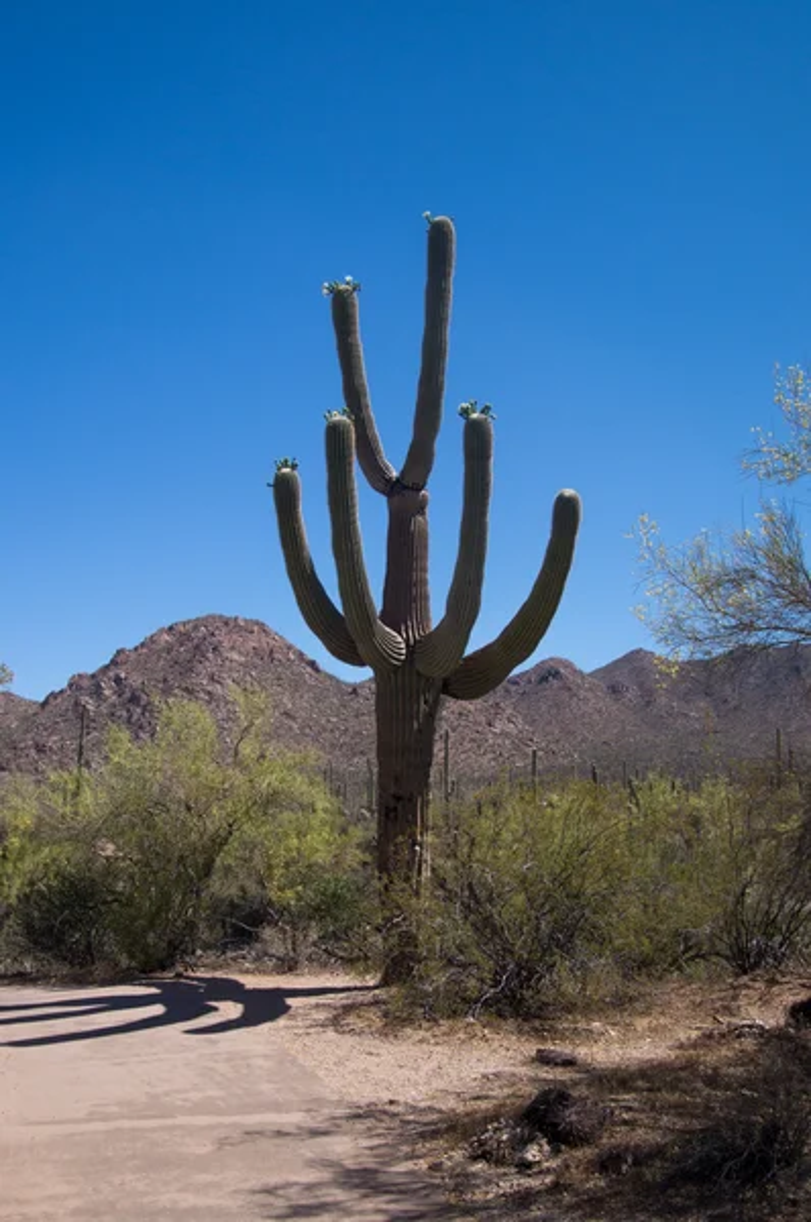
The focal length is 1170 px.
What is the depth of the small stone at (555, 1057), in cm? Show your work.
Opposite edges: (534, 1053), (577, 1063)
Actual size ≈ 36.0 cm
Size in the image = √((577 − 534)² + (1063 − 1053)²) = 44 px
Distance from the camera = focal length × actual size ÷ size in the image = 1170 × 36.0 ÷ 44 = 957.3 cm
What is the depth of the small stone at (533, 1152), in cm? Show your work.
Opposite edges: (516, 1155), (550, 1155)
Actual size ≈ 19.4 cm
Size in the image = 550 − 516 = 34 px
Distance from the camera = focal length × actual size ÷ size in the image = 1170 × 19.4 ÷ 34 = 667.6 cm
